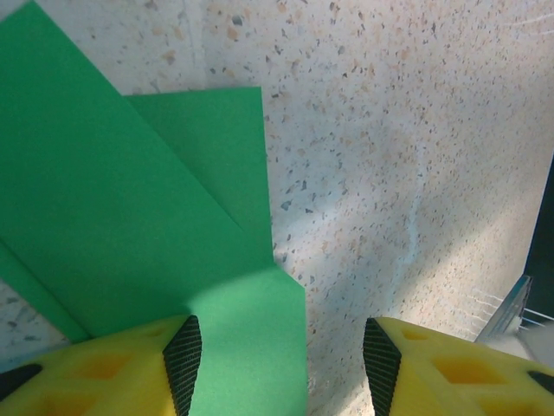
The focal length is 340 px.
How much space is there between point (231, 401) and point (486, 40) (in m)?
0.23

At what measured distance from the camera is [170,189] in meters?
0.08

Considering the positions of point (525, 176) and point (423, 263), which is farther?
point (525, 176)

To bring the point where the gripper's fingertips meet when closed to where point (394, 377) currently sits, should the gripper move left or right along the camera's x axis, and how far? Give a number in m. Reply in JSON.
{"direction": "right", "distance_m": 0.023}

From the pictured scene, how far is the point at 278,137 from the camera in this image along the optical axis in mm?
101

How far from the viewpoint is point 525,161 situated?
336 millimetres

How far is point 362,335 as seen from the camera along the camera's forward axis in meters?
0.17

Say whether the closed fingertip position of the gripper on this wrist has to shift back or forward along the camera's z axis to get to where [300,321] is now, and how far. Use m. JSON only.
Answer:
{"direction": "forward", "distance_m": 0.034}

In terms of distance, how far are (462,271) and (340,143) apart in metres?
0.21

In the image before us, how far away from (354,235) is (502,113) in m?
0.19

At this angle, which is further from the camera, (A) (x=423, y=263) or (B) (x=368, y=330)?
(A) (x=423, y=263)

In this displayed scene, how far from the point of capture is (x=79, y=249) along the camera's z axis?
6.9cm

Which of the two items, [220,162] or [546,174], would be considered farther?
[546,174]

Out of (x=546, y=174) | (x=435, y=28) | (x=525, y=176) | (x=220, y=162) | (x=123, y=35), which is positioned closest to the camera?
(x=123, y=35)

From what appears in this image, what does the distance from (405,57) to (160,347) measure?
0.455 ft

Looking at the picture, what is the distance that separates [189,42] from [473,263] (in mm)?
298

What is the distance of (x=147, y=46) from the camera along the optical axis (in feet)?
0.23

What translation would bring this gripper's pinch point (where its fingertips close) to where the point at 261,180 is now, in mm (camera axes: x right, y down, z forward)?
(-6, -42, 7)

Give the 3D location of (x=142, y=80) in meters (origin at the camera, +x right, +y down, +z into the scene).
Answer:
(-0.029, -0.027, 0.071)

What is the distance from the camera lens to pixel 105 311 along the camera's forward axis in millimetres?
75

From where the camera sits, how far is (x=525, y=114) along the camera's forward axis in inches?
11.58

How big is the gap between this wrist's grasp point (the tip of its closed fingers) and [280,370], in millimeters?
43

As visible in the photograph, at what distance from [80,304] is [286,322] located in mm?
70

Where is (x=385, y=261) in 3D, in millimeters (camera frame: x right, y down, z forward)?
(55, 27, 170)

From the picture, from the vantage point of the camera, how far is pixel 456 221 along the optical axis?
232mm

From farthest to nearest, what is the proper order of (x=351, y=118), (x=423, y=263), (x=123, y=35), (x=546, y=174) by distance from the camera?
(x=546, y=174), (x=423, y=263), (x=351, y=118), (x=123, y=35)

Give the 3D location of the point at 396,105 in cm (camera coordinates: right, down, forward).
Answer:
(5.1, -4.4, 14.3)
